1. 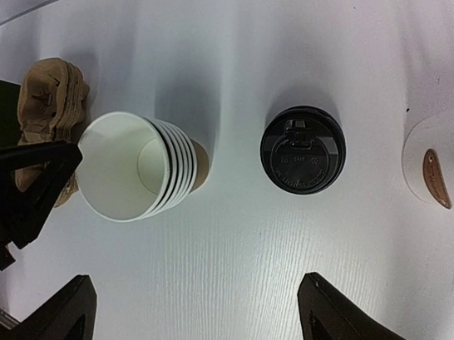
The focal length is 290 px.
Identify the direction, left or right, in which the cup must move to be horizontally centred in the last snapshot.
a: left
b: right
b
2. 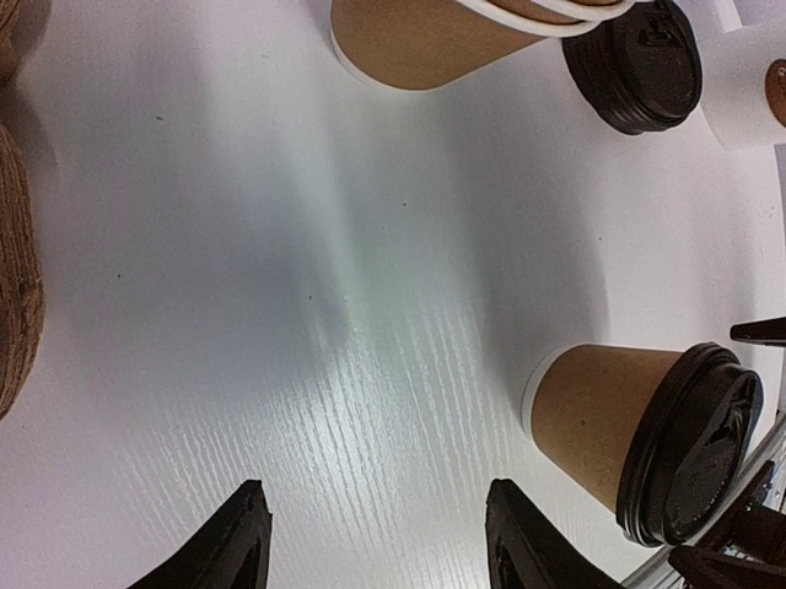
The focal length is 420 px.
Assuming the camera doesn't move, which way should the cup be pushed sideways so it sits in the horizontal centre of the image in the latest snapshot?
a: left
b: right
a
